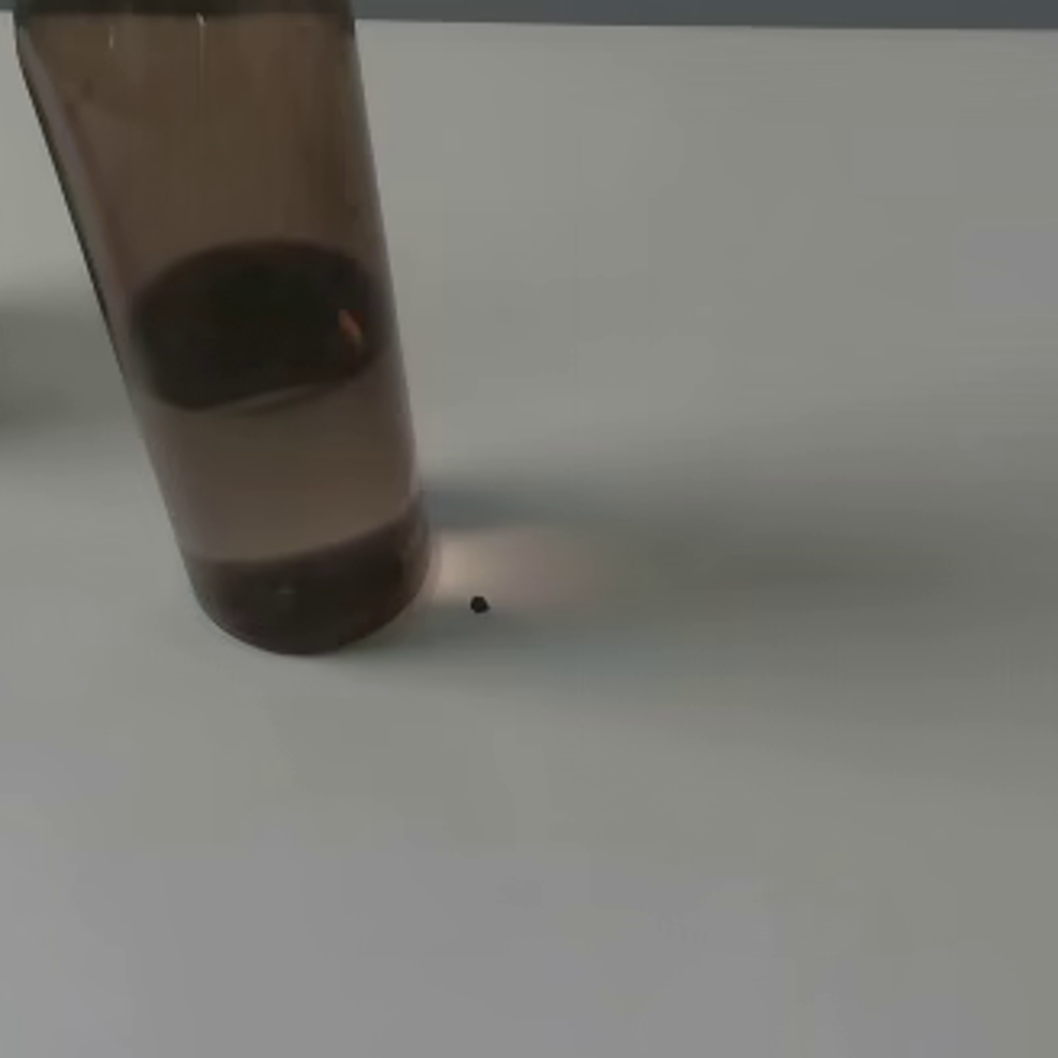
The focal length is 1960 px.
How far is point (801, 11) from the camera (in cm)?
77.5
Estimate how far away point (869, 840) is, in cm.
44.2
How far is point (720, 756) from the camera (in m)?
0.458
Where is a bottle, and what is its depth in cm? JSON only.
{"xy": [182, 20], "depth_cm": 34.5}
